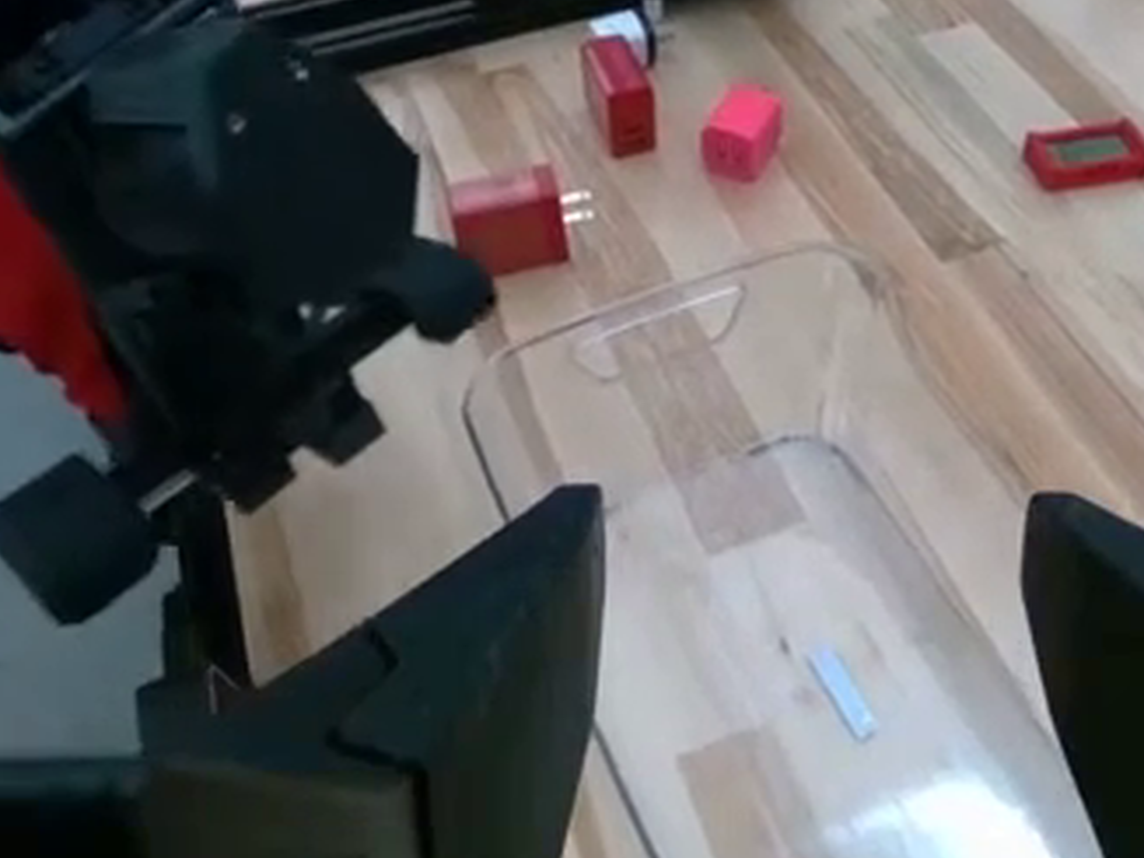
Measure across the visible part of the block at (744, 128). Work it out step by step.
Physical size ≈ 5.4 cm
Edge pixels: (721, 176), (764, 88)
Size in the image = √((764 − 721)² + (176 − 88)²) = 98 px
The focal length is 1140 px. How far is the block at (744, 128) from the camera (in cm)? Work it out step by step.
Depth = focal length × physical size ÷ size in the image = 1140 × 5.4 ÷ 98 = 62.8 cm
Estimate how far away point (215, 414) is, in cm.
30.4
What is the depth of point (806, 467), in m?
0.510
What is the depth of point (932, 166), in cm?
64.8
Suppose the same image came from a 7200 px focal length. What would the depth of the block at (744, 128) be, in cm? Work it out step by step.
Depth = focal length × physical size ÷ size in the image = 7200 × 5.4 ÷ 98 = 396.7 cm
